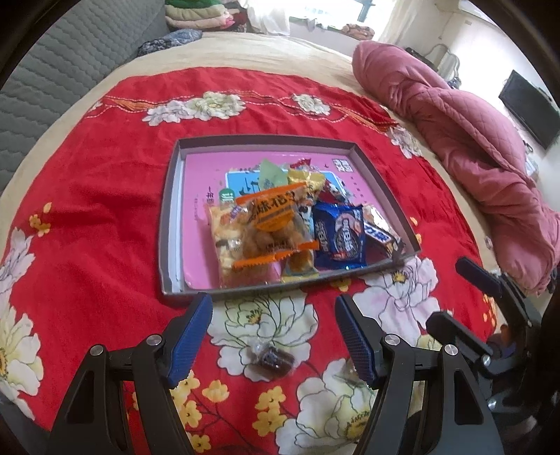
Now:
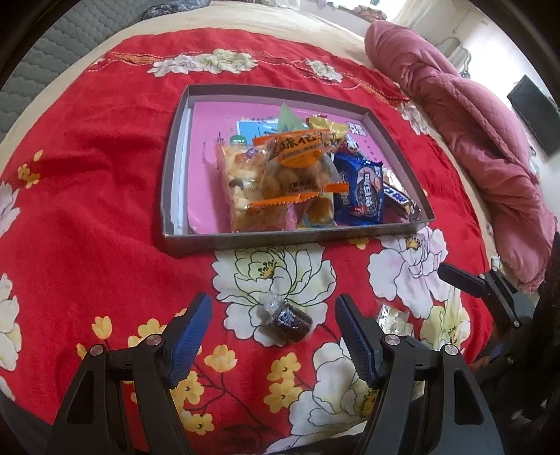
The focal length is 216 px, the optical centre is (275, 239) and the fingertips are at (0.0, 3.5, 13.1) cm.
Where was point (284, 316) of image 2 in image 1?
[267, 357]
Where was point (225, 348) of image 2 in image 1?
[219, 382]
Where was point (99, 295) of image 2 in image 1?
[112, 341]
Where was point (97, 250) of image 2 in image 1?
[107, 302]
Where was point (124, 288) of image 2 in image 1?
[133, 336]
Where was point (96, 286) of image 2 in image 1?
[109, 333]
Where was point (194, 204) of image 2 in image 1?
[188, 261]
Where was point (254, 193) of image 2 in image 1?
[238, 252]
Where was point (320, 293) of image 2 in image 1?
[304, 334]
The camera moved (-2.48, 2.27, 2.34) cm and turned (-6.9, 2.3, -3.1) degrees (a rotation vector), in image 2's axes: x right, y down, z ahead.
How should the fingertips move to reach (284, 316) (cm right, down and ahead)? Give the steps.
Same point in image 1: (267, 357)
Lens distortion: too large to triangulate
Estimated depth ≈ 15.0 cm
Right of the camera ≈ 0.6 cm
Down from the camera ≈ 5.6 cm
Offset = (right, down, depth) − fingertips = (0.6, 5.6, 15.0) − (0.0, 3.5, 13.1) = (0.6, 2.1, 1.9) cm
Would closing now pinch that exact spot? no
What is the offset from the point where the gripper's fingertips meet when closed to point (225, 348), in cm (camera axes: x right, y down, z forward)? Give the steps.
Same point in image 1: (219, 382)
Lens distortion: too large to triangulate
Estimated depth ≈ 14.2 cm
Right of the camera ≈ -3.7 cm
Down from the camera ≈ 8.0 cm
Offset = (right, down, depth) − fingertips = (-3.7, 8.0, 14.2) − (0.0, 3.5, 13.1) = (-3.7, 4.5, 1.1) cm
Would closing now pinch that exact spot? no
